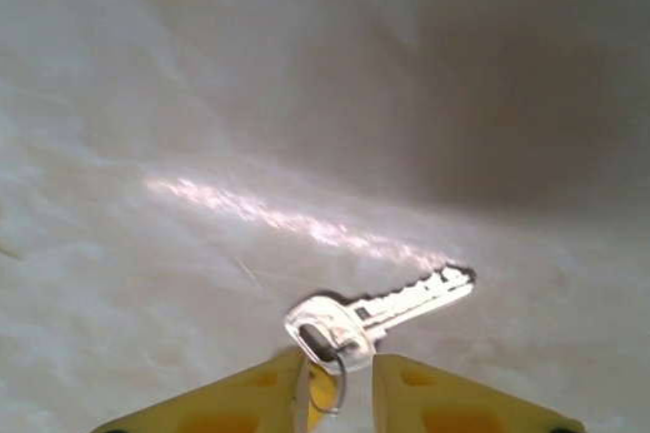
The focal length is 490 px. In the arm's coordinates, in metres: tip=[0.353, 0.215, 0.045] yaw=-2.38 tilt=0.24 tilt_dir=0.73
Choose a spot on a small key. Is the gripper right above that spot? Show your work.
Small key: pixel (330, 329)
Spot straight below the gripper: (373, 271)
Error right in the image ≈ -0.012 m
Error up in the image ≈ -0.021 m
Image right, in the arm's axes = (cos(yaw), sin(yaw)) = (cos(-2.38), sin(-2.38)) = (-0.724, -0.690)
Image up, in the arm's axes = (-sin(yaw), cos(yaw)) = (0.690, -0.724)
Move = error right × image right + error up × image up = -0.012 × (-0.724, -0.690) + (-0.021) × (0.690, -0.724) = (-0.006, 0.023) m
Target = tip + move = (0.353, 0.215) + (-0.006, 0.023) = (0.347, 0.238) m
Distance to move = √((-0.006)² + 0.023²) = 0.024 m
Lined up (within 0.02 m)? 0.024 ≥ 0.02, so no
